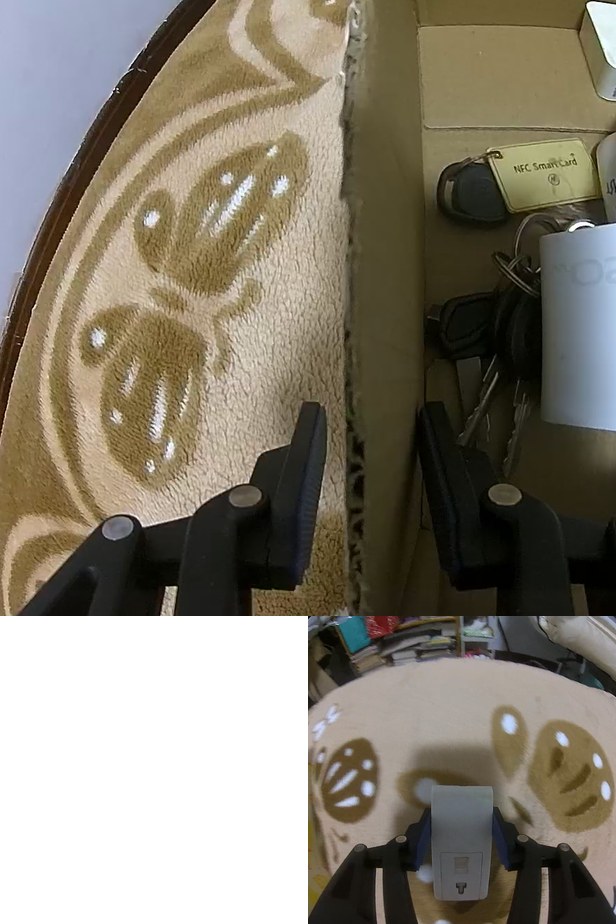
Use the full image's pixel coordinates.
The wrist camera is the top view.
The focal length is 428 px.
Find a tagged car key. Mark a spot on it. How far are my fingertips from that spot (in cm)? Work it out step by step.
Where the fingertips would meet: pixel (369, 418), depth ≈ 13.1 cm
Tagged car key: pixel (470, 192), depth ≈ 15.8 cm
Forward = object depth - fingertip depth = 15.8 - 13.1 = 2.7 cm
Right of the fingertips ≈ 3.9 cm
Down from the fingertips ≈ -7.9 cm
Straight-line distance = sqrt(forward^2 + right^2 + down^2) = sqrt(2.7^2 + 3.9^2 + (-7.9)^2) = 9.2 cm
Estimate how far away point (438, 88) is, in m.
0.179
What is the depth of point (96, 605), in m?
0.043
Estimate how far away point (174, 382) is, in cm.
19.7
